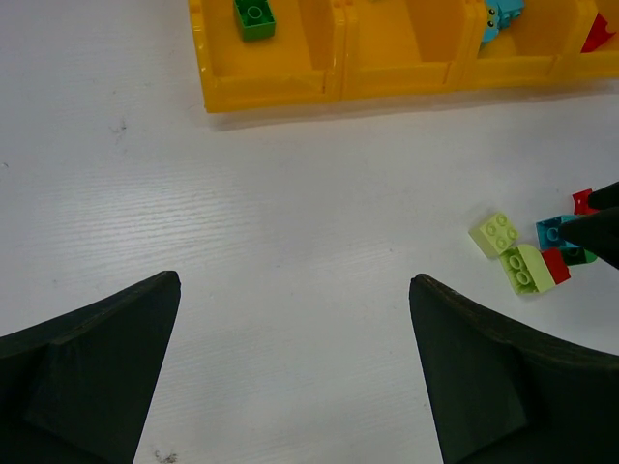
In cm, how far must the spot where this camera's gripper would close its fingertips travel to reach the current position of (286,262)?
18.2

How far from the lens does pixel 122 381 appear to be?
0.105m

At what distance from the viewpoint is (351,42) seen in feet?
1.007

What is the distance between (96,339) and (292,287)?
0.239m

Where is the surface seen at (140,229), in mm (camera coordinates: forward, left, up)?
(314, 137, 7)

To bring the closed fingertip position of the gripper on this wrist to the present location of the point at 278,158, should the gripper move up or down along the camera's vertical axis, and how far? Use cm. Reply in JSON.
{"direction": "up", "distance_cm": 9.0}

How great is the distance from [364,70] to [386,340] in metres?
0.238

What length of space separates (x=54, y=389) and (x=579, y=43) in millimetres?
484

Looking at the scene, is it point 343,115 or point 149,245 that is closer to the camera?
point 149,245

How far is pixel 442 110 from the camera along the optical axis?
0.391m

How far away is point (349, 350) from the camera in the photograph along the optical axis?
32.5 cm

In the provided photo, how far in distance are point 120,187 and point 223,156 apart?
0.299 feet

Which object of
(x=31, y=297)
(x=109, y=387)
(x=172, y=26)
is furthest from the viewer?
(x=172, y=26)

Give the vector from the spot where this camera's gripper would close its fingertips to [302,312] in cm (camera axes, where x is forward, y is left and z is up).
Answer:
(17.5, -0.3, -4.7)

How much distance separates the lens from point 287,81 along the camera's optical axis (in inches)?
12.52

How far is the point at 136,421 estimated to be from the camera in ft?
0.377

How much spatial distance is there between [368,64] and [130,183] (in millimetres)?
257

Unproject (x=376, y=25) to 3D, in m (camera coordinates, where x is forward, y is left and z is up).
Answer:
(0.393, -0.075, 0.223)

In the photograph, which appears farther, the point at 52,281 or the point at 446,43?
the point at 446,43

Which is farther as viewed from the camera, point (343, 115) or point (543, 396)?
point (343, 115)

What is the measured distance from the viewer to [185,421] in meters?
0.292

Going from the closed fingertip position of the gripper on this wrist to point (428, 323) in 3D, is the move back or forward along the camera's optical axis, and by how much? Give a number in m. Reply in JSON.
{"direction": "back", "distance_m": 0.025}

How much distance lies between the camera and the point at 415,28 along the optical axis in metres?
0.397

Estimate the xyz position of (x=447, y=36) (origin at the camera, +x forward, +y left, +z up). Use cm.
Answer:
(34.9, -13.2, 18.8)

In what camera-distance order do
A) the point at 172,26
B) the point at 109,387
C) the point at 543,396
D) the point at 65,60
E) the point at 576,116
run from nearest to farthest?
1. the point at 543,396
2. the point at 109,387
3. the point at 65,60
4. the point at 172,26
5. the point at 576,116

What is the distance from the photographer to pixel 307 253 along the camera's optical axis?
335 millimetres

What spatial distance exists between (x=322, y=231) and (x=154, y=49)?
23.0cm
